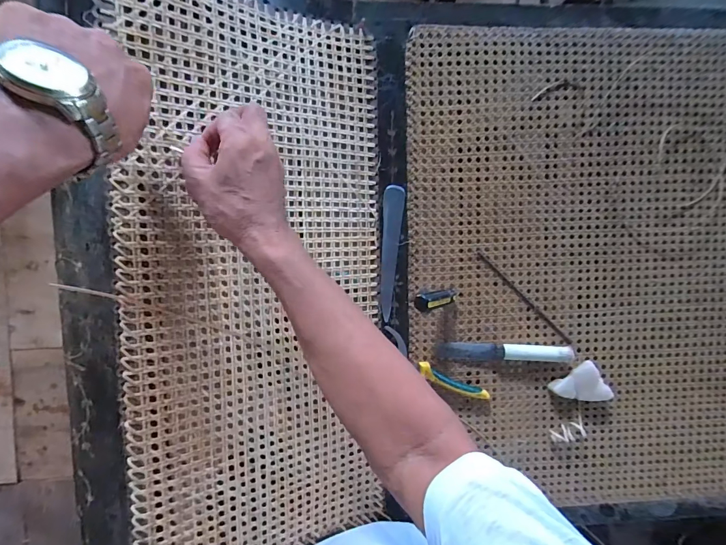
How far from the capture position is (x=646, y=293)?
20.78 inches

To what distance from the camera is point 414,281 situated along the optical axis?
1.689ft

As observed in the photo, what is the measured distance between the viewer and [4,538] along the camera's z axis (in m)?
1.180

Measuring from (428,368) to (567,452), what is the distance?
0.247 meters

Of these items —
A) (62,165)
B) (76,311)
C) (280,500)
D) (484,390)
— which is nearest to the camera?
(62,165)

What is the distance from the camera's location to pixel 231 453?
421 millimetres

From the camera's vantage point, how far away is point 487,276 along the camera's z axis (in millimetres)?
517

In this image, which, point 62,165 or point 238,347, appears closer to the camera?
point 62,165

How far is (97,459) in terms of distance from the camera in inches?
14.49

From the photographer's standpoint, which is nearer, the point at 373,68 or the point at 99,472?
the point at 99,472

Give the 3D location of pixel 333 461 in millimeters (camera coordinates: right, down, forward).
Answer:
(-40, 258, 498)

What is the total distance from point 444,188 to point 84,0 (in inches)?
16.86

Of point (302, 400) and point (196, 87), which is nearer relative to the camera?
point (196, 87)

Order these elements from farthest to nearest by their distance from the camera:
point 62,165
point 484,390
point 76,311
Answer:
point 484,390 > point 76,311 > point 62,165

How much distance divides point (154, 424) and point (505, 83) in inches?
23.54

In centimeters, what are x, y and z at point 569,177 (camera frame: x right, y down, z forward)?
(29.2, -13.4, 51.5)

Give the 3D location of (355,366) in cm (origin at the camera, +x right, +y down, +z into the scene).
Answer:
(-0.6, 7.8, 30.1)

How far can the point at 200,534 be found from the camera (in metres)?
0.405

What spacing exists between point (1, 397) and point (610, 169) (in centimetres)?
168.5

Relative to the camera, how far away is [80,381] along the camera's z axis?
0.363 m

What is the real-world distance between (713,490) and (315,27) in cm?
87.4

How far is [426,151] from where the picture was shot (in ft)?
1.650

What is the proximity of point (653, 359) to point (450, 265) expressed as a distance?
12.98 inches
